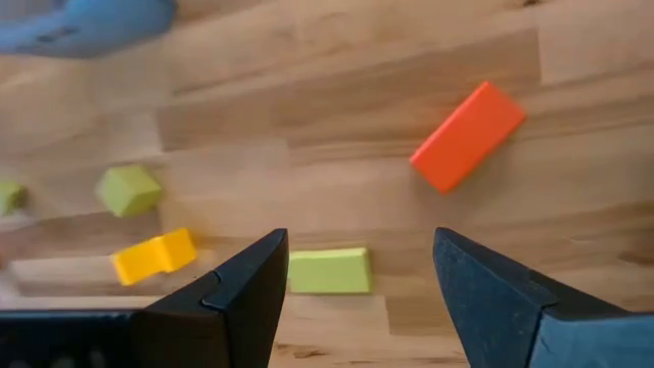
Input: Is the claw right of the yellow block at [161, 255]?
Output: Yep
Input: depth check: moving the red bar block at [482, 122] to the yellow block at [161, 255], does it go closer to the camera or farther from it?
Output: Farther
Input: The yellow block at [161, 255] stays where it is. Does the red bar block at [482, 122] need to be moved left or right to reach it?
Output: Left
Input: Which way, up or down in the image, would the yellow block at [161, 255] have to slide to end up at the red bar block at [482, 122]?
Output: Up
